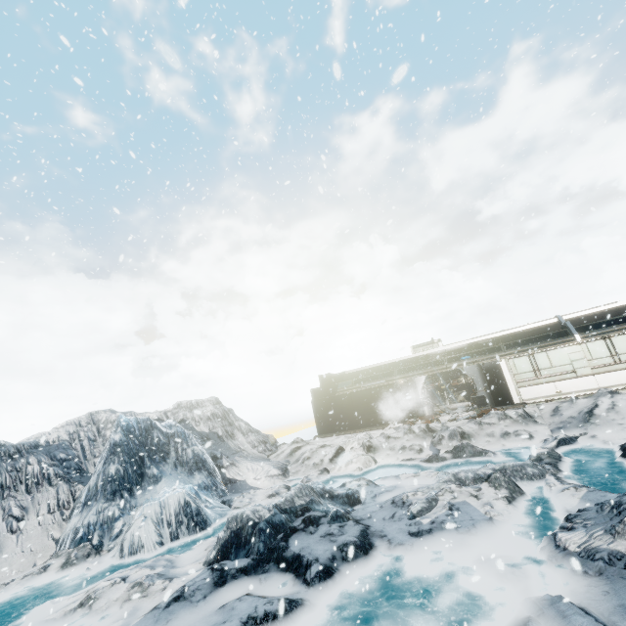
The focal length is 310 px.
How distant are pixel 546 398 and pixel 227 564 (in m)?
18.5

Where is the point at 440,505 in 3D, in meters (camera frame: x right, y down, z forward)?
(3.65, 5.50, 8.96)

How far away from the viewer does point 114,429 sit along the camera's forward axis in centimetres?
1764

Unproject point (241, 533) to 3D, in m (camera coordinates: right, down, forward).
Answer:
(-2.02, 6.20, 8.80)

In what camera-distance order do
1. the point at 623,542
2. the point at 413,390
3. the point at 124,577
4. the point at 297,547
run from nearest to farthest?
the point at 623,542 → the point at 297,547 → the point at 124,577 → the point at 413,390

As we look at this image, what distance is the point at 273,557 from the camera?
25.9ft

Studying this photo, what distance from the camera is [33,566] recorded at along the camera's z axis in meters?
11.5

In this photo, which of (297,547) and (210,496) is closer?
(297,547)

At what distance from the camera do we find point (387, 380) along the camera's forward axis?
76.1 ft

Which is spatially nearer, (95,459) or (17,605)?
(17,605)

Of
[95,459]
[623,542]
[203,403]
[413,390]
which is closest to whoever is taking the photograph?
[623,542]

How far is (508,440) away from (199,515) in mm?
13736

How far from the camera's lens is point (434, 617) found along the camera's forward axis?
5.50 m

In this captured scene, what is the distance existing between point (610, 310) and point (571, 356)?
15.2 ft

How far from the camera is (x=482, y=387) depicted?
1944 cm

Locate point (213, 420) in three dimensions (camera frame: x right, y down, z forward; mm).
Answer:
(-7107, 7667, 22406)

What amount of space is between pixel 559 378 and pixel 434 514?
14297mm

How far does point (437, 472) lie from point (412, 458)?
336cm

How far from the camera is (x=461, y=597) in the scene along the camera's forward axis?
228 inches

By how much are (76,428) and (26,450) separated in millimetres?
3058

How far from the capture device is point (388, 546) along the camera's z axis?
25.1 ft

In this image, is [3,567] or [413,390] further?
[413,390]

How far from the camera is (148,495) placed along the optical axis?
47.2 ft
